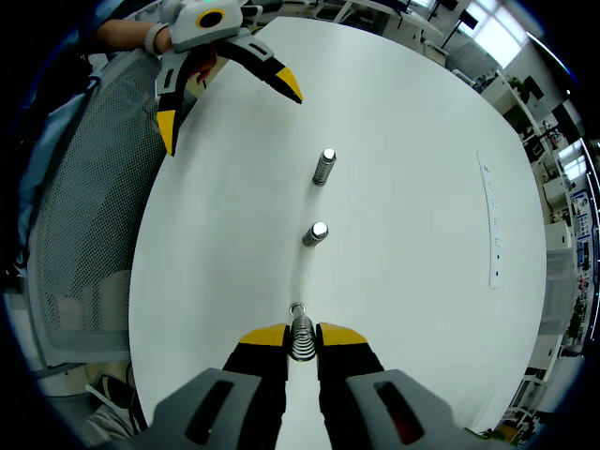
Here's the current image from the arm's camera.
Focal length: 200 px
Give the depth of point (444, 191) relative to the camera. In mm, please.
I'd estimate 260 mm.
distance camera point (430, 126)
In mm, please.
I'd estimate 289 mm.
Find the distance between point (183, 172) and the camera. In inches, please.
Roughly 8.7 in.
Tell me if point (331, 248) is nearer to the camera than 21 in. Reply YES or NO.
YES
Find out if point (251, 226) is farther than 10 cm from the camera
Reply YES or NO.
YES
